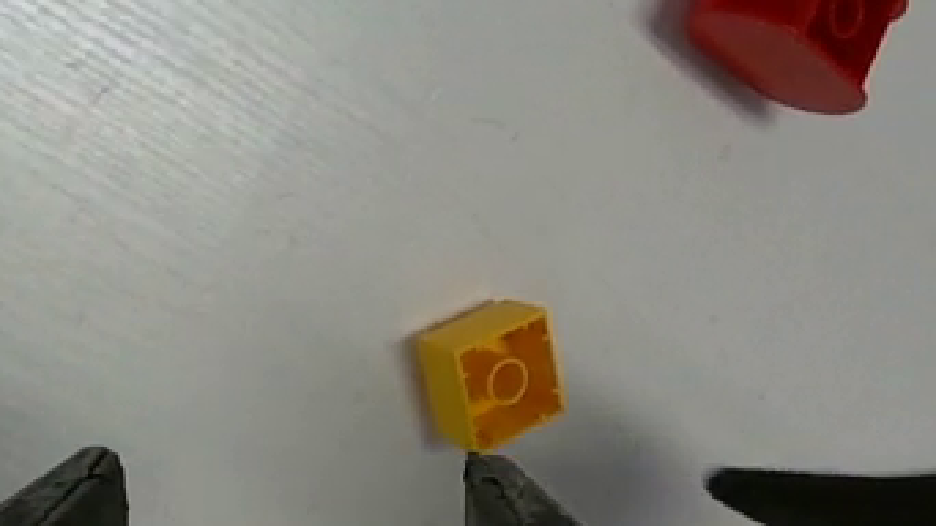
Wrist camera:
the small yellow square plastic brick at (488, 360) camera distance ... 291 millimetres
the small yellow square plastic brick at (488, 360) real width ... 36 millimetres
